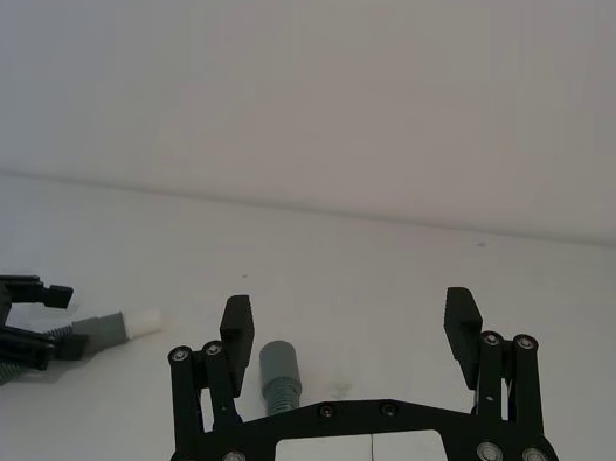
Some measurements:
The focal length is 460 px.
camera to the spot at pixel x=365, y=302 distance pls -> 43cm
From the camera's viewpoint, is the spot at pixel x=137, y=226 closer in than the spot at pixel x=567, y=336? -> No
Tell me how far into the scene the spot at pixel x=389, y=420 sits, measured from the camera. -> 11cm
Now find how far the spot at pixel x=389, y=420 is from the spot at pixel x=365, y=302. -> 32cm
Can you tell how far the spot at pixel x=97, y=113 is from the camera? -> 63cm
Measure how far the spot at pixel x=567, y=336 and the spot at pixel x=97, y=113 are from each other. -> 62cm
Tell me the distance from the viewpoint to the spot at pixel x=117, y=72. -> 59cm
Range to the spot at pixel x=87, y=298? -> 44cm
